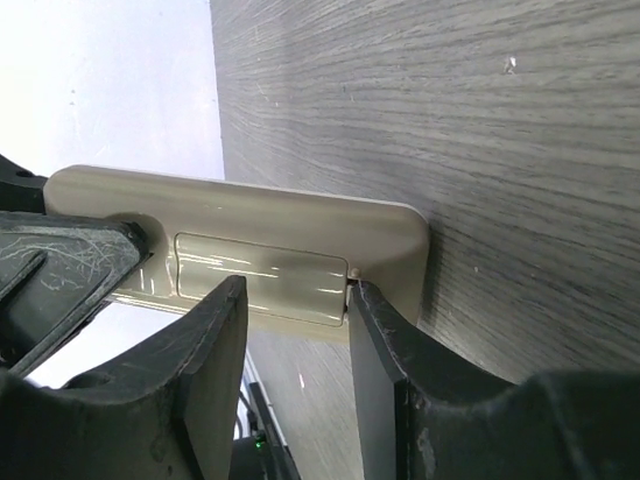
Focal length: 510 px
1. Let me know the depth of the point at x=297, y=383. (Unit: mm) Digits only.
365
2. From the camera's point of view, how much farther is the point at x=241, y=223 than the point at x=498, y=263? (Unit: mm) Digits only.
28
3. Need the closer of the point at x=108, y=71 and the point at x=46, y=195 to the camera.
point at x=46, y=195
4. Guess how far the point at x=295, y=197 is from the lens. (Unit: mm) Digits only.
154
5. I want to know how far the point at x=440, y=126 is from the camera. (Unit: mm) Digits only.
143
